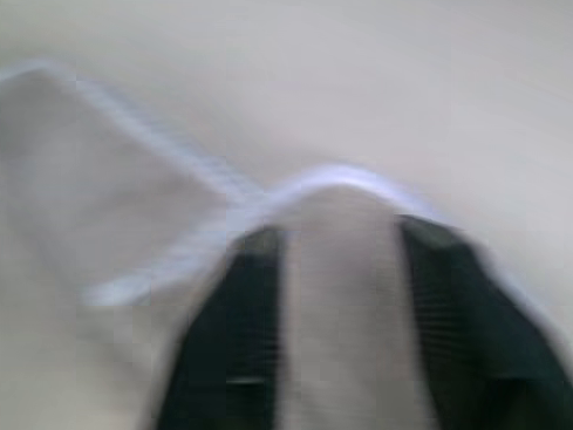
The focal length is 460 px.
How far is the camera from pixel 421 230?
0.09 metres

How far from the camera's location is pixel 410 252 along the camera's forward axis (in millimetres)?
88

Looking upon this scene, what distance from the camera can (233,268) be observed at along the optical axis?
78 millimetres

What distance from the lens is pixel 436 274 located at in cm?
7.7

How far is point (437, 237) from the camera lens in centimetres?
8.2

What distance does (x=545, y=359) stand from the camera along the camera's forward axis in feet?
0.20

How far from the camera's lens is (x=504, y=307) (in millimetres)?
67

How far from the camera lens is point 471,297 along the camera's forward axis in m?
0.07

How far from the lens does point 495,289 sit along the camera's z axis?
0.229ft
